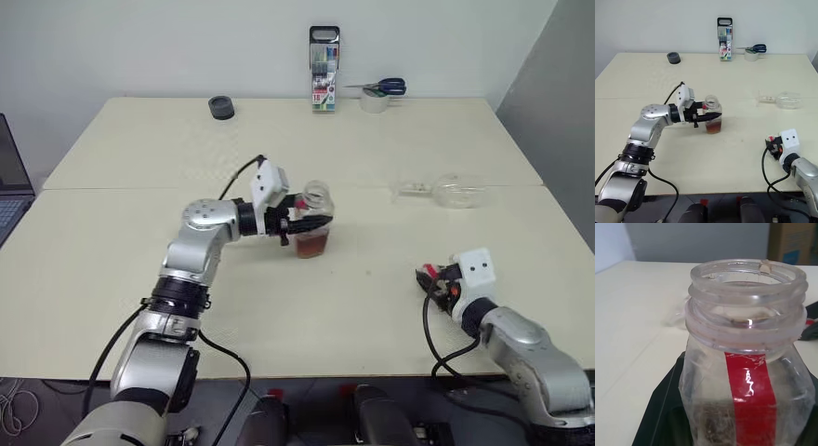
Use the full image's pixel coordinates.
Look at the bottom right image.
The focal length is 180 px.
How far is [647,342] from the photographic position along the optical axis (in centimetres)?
30.4

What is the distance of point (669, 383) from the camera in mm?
69

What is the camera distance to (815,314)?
0.882 ft

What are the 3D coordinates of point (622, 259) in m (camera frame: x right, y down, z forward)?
(-0.336, -0.301, 0.752)

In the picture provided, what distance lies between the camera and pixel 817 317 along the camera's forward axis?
10.84 inches

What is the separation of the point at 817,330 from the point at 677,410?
0.777ft

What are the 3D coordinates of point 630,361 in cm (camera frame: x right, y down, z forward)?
(-11.0, 3.9, 27.2)

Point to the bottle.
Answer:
(747,376)

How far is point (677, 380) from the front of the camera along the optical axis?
0.069 metres

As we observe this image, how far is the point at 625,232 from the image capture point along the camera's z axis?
29.59 inches

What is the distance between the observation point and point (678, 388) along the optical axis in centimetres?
6.6

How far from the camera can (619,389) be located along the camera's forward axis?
0.233 metres
